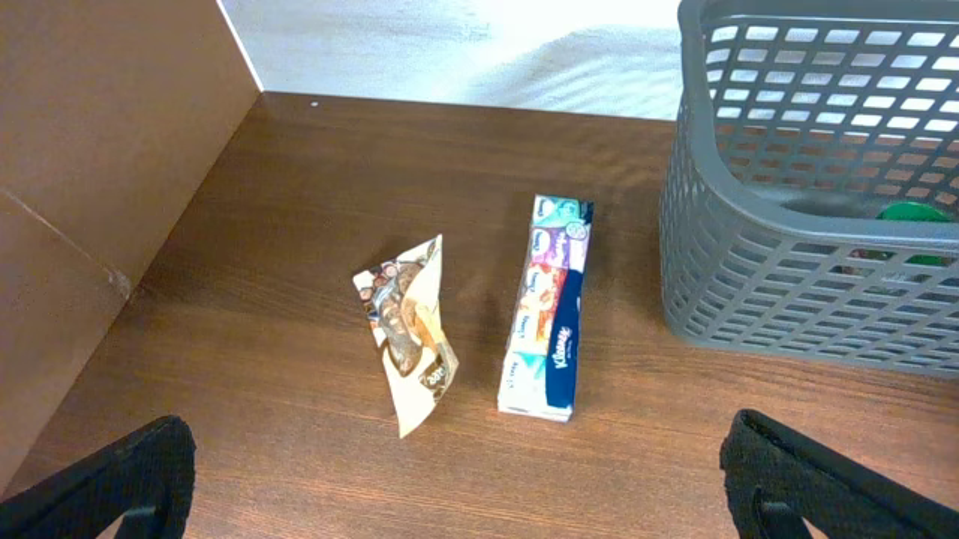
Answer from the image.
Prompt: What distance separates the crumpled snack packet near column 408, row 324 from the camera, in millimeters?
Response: 525

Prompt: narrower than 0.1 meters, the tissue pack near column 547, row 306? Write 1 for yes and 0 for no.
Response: 1

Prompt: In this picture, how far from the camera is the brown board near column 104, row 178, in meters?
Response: 0.571

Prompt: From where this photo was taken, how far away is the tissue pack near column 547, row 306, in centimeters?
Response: 52.2

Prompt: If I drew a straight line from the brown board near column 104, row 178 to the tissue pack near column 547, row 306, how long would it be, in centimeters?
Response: 54.1

